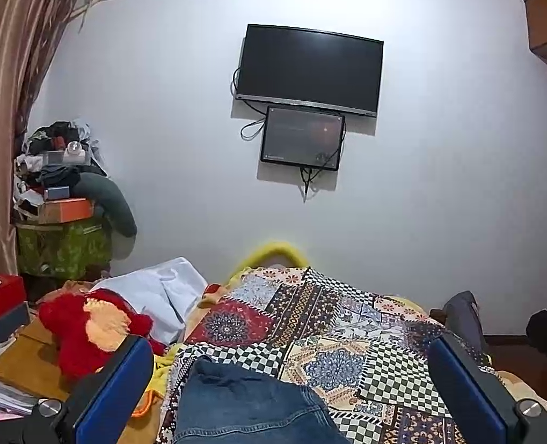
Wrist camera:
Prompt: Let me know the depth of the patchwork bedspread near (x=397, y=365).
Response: Depth: 2.1 feet.

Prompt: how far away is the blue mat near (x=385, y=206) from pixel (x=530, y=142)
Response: This photo doesn't show any blue mat.

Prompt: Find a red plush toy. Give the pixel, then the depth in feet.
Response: (x=90, y=327), 2.1 feet

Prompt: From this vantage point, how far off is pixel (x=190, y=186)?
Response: It's about 5.9 feet away.

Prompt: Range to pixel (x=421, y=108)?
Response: It's about 5.4 feet away.

